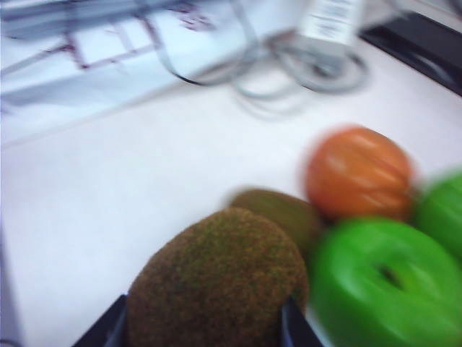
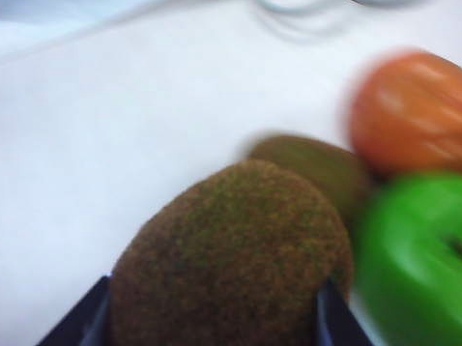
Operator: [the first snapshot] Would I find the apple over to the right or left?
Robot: Right.
